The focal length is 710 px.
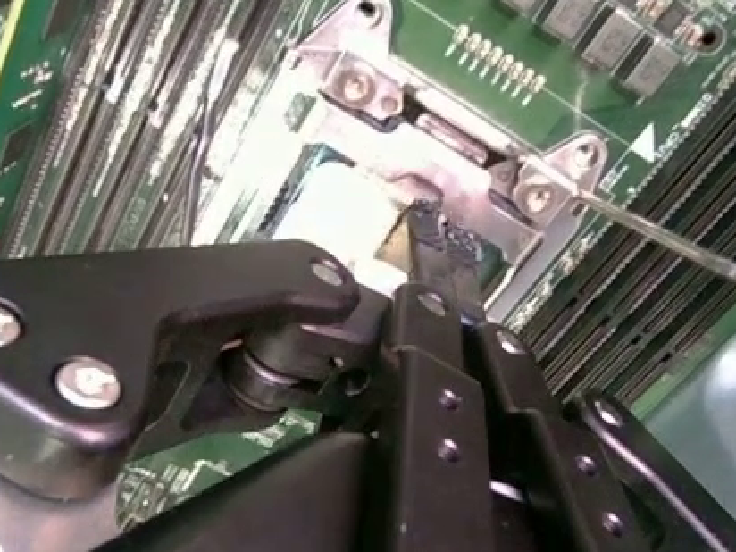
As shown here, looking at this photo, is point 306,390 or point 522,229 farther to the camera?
point 522,229

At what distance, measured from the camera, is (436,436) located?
0.08 metres

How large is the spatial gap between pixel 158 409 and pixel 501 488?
0.155 feet

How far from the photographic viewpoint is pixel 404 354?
100mm

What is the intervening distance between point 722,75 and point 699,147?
0.01m

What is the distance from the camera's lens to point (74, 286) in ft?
0.27

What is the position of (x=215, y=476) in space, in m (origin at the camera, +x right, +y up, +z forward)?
(-0.045, -0.060, 0.209)

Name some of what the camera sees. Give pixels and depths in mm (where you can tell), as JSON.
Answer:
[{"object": "cpu", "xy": [334, 211], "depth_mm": 158}, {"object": "thin metal rod", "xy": [695, 258]}]

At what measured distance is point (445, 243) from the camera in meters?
0.15

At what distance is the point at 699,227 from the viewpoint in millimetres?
161

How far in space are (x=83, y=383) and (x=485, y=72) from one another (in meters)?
0.11

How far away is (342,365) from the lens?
112 mm

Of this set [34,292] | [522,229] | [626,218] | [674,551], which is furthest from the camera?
[522,229]

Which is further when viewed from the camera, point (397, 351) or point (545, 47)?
point (545, 47)

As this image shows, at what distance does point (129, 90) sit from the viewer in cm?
15.1

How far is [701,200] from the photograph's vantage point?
158 millimetres

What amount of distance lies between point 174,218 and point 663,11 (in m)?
0.11

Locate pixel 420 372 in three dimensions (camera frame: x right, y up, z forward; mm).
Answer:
(7, -13, 95)
